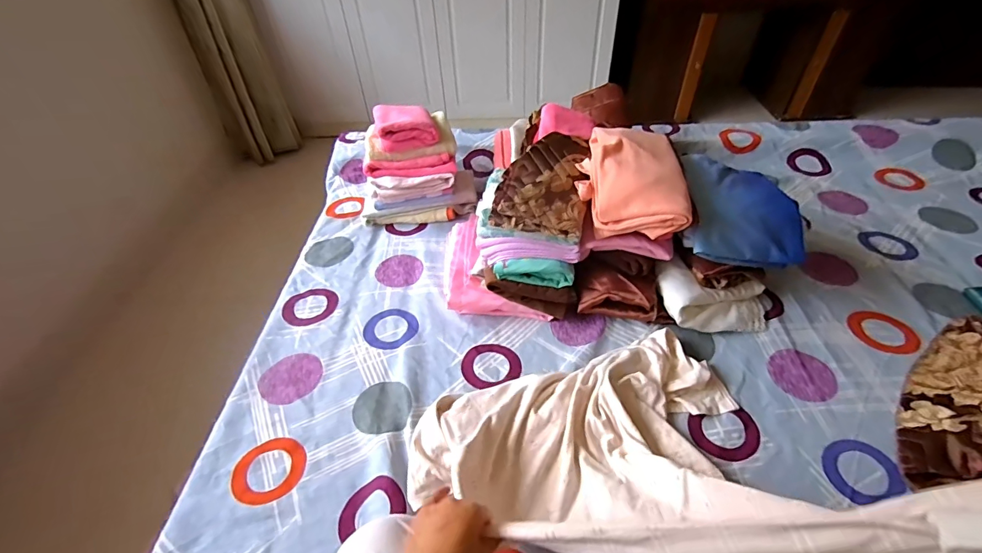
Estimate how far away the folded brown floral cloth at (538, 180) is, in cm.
74.1
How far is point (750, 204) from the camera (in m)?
0.69
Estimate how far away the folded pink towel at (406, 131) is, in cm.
91.0
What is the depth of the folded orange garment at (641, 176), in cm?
71.3
